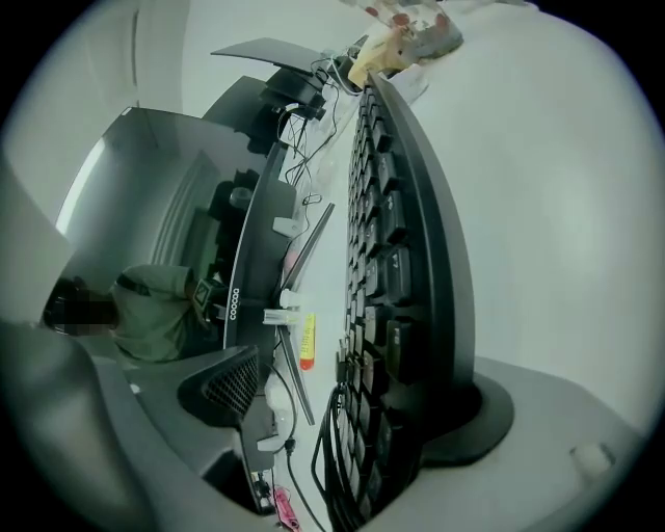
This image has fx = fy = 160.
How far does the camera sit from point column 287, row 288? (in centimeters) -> Approx. 28.0 centimeters.
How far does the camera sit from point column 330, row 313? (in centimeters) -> Approx. 19.1 centimeters.
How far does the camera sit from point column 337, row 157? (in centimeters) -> Approx. 26.0 centimeters.
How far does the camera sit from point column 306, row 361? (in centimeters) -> Approx. 19.7 centimeters.
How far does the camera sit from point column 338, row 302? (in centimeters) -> Approx. 18.3 centimeters.
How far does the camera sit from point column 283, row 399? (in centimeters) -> Approx. 22.9 centimeters.
